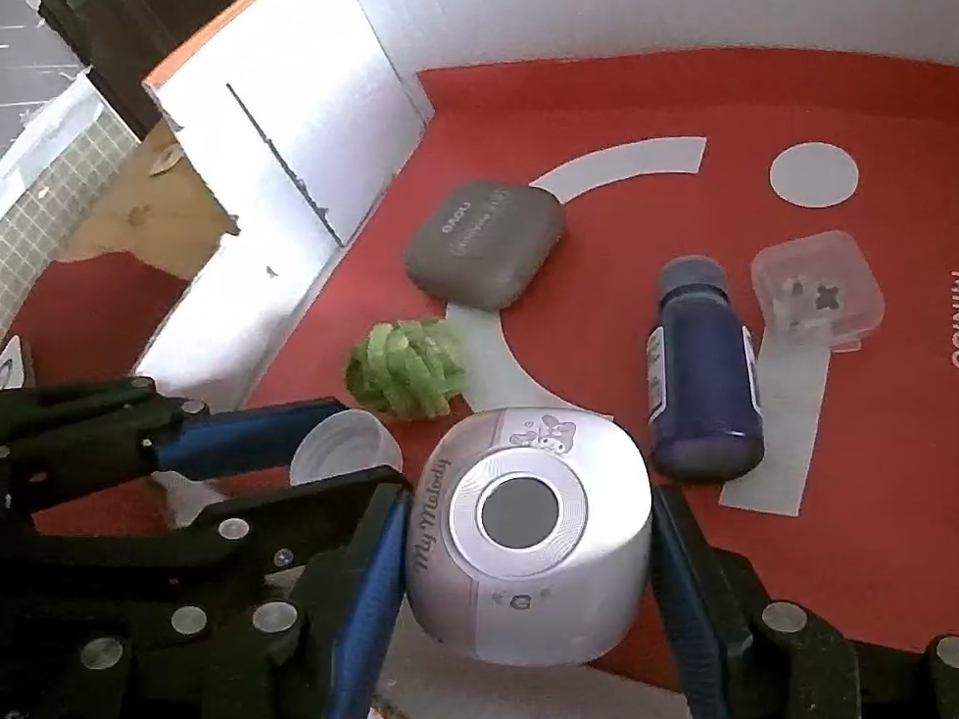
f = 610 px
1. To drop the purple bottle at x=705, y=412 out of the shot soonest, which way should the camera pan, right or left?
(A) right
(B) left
(B)
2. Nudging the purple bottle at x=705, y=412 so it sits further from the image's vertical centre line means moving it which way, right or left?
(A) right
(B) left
(A)
